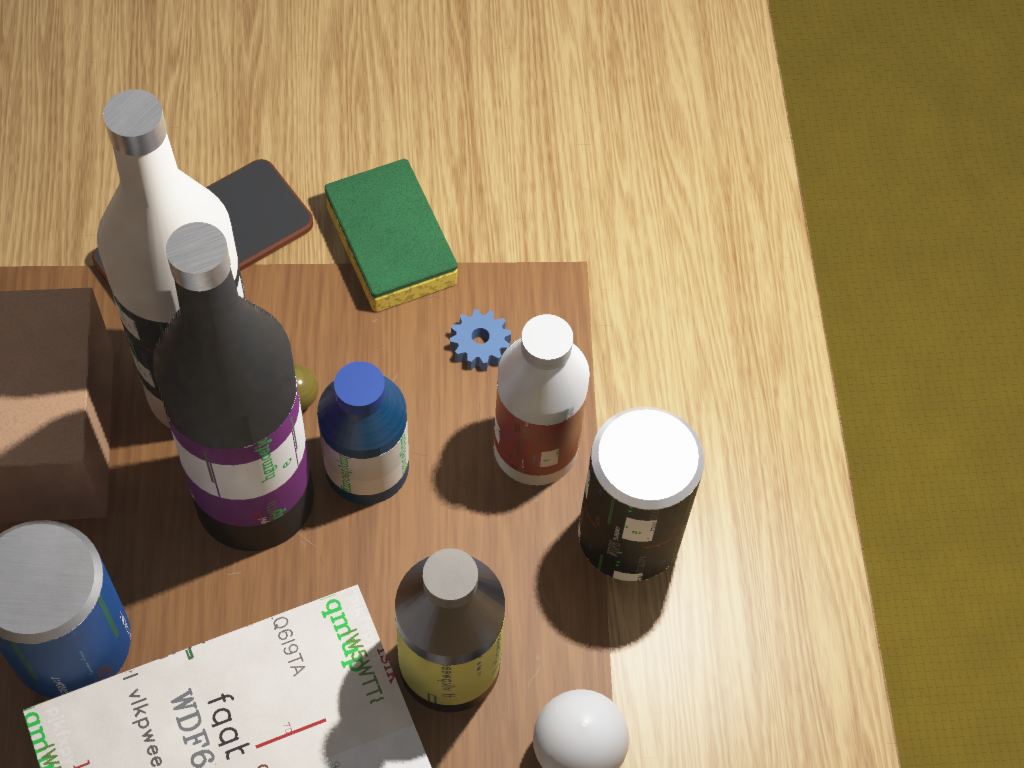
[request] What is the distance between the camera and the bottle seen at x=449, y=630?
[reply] 0.972 m
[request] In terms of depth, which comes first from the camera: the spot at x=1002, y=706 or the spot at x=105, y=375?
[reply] the spot at x=105, y=375
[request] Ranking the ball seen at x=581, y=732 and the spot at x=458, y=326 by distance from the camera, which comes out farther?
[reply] the spot at x=458, y=326
